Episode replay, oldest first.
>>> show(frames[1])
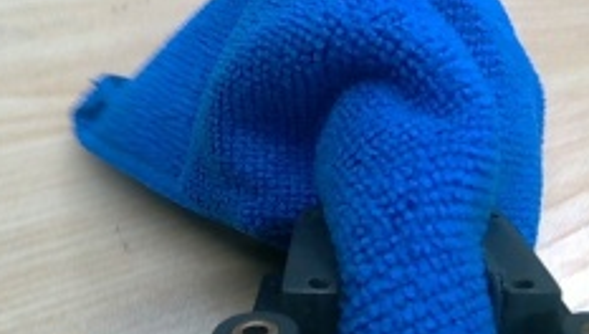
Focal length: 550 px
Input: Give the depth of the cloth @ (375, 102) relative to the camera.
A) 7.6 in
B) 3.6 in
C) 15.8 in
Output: B
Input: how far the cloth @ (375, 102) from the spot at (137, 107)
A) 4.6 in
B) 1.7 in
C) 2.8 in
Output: C
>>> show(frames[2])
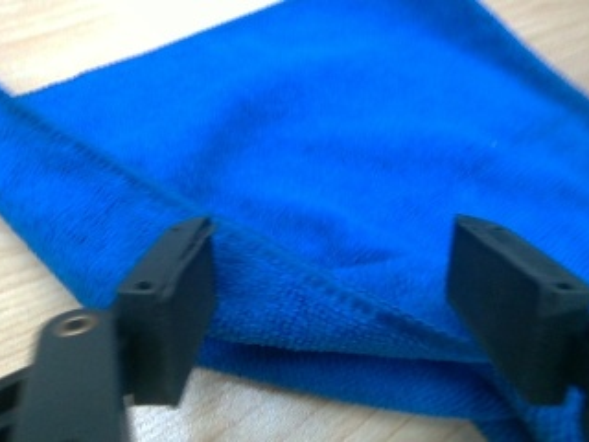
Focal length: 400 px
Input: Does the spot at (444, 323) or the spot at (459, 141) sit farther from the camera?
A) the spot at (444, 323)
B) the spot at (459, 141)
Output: B
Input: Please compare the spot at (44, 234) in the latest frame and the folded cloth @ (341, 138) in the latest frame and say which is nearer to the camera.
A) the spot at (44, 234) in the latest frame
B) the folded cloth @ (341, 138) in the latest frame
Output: A
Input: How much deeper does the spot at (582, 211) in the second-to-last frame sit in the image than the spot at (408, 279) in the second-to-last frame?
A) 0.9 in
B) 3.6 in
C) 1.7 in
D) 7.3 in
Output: B
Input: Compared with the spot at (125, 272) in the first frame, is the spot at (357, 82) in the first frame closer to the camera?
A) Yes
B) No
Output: A
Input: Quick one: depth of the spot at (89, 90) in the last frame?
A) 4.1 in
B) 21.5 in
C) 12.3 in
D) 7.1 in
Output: D
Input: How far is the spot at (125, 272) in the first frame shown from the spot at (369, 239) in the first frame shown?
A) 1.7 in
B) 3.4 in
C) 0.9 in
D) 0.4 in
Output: B
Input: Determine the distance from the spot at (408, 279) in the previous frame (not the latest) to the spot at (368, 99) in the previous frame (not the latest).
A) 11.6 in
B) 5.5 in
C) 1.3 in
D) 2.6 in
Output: C
